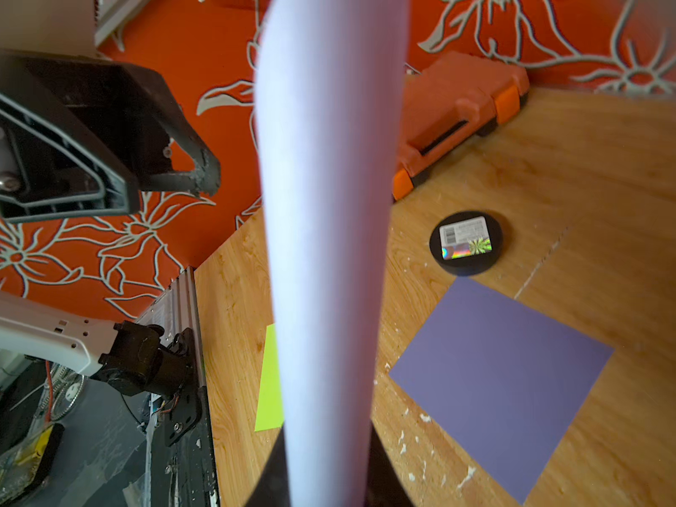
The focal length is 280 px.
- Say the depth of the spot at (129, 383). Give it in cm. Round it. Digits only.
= 41
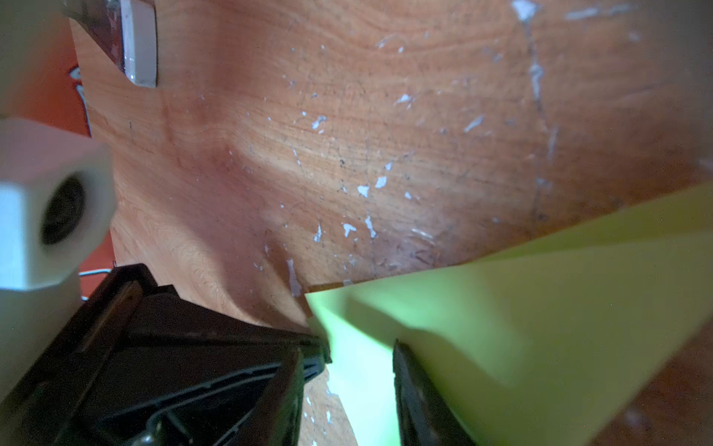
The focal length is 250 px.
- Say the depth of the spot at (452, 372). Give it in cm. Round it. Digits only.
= 8
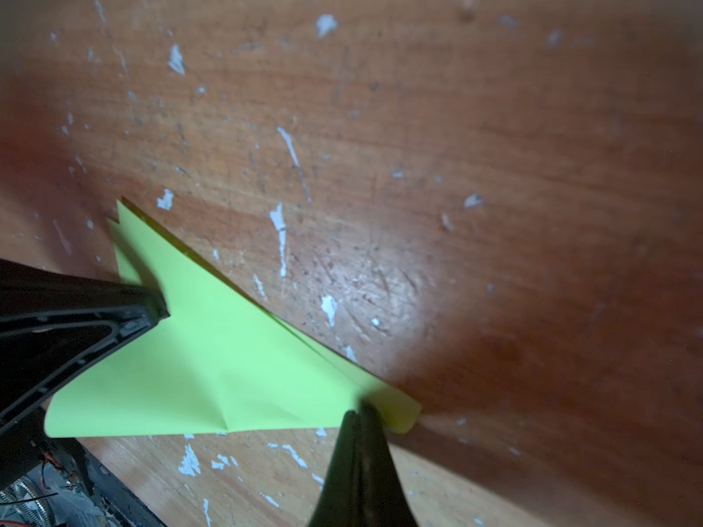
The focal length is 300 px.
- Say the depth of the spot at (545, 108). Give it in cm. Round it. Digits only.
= 5
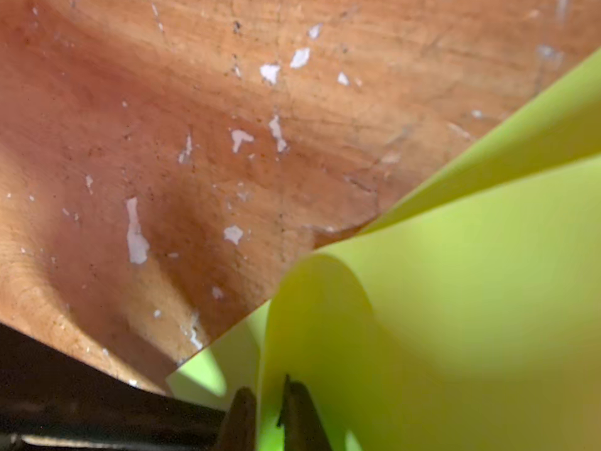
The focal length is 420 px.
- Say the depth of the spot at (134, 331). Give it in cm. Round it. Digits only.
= 14
